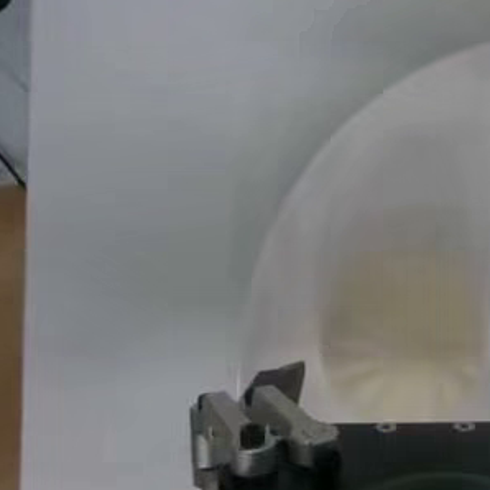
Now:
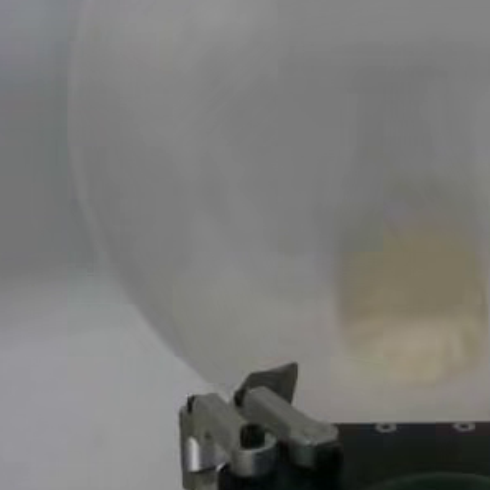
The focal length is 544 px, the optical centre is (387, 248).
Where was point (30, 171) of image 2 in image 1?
[190, 350]
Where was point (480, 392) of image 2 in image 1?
out of view
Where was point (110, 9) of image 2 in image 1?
[296, 222]
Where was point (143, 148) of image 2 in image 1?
[299, 350]
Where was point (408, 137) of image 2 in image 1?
out of view
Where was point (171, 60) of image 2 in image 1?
[340, 269]
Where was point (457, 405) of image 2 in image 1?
out of view
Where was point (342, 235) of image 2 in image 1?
hidden
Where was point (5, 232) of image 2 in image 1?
[157, 404]
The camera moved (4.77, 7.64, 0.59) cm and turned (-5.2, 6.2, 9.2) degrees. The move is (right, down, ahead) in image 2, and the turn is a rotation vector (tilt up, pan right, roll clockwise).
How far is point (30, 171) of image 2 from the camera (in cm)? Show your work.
Same point in image 1: (190, 350)
Lens distortion: small
Corrected for the turn = (190, 350) rotated by (5.2, -6.2, -9.2) degrees = (140, 339)
Shift in y = 339 - 171 = 168 px
Pixels from centre = 339 - 248 = 91 px
Depth = (focal length * move down - pixels from centre * move ahead) / shift = (544 * 7.64 - 91 * 0.59) / 168 = (4156.16 - 53.69) / 168 = 4102.47 / 168 = 24.4 cm
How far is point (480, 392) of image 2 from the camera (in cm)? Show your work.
Same point in image 1: out of view, so can't triangulate
Estimated depth: about 31.0 cm
